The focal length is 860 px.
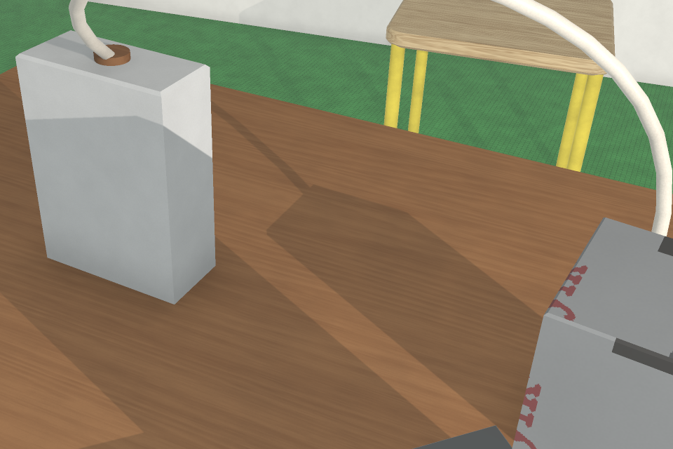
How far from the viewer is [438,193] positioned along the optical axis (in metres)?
0.711

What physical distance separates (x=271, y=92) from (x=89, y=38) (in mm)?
2038

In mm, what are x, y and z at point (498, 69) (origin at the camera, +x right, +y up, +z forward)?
(510, 490, 2729)

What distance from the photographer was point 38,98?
0.532 meters

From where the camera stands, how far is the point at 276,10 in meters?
2.882

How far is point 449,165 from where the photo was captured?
75.2cm

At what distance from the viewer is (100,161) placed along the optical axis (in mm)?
535

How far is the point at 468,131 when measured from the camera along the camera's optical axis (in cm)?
235.2

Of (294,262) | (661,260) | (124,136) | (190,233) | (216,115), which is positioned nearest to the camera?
(661,260)

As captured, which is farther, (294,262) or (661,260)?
(294,262)

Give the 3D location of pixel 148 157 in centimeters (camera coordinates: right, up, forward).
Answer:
(-11.2, 4.0, 51.5)

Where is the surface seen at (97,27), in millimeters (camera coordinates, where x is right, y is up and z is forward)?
(-789, 650, 2846)

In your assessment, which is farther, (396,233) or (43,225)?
(396,233)

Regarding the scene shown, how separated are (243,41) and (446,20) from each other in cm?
121.0

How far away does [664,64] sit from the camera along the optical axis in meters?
2.654

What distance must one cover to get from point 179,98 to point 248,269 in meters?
0.151

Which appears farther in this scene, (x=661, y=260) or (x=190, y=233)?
(x=190, y=233)

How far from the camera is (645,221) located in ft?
2.268

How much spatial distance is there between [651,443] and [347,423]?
27.2cm

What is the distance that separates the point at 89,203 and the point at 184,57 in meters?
2.199

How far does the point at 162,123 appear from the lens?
1.629 feet

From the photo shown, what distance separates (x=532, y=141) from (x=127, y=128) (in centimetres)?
193.3

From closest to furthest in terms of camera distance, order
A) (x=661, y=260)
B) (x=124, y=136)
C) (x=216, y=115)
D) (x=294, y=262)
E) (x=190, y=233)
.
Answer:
(x=661, y=260) < (x=124, y=136) < (x=190, y=233) < (x=294, y=262) < (x=216, y=115)
